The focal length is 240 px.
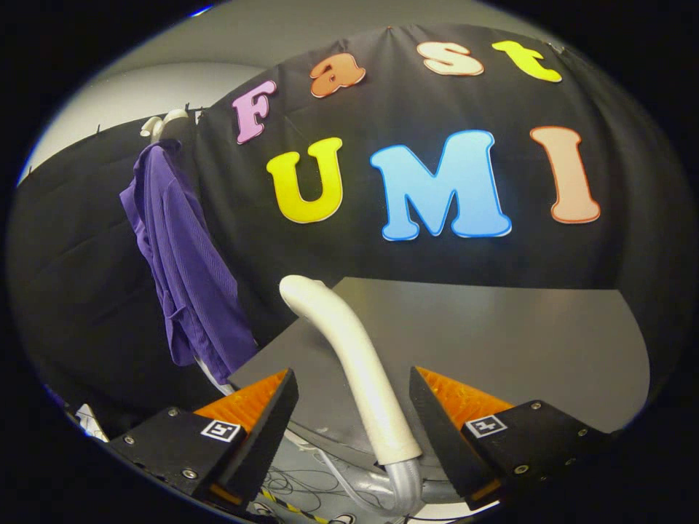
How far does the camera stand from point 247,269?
3.449 ft

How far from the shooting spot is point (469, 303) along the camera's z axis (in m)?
0.302

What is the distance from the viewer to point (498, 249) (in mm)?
519

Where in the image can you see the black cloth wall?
[95, 255]

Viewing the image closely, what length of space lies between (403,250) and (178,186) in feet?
1.897

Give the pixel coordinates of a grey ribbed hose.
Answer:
[405,484]

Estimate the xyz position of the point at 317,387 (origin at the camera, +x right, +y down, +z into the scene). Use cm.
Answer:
(-3.5, 15.4, 22.2)

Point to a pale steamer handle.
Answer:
[353,364]

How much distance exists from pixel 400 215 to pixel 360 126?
1.112 feet

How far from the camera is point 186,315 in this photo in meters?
0.360

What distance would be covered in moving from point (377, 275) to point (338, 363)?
1.625 feet

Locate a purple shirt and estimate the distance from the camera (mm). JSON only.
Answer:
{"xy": [190, 269], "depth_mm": 342}

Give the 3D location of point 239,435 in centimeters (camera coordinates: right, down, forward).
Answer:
(-4.1, 7.2, 5.7)

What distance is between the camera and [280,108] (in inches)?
27.93

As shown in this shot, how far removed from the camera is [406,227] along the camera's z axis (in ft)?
2.096

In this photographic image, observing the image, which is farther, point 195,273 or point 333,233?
point 333,233

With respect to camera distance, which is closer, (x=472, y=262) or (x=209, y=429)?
(x=209, y=429)

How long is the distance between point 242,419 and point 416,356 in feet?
0.679

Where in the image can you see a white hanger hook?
[160, 124]

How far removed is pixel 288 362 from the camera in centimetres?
27.0

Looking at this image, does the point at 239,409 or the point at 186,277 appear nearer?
the point at 239,409

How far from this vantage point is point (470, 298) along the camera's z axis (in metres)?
0.313
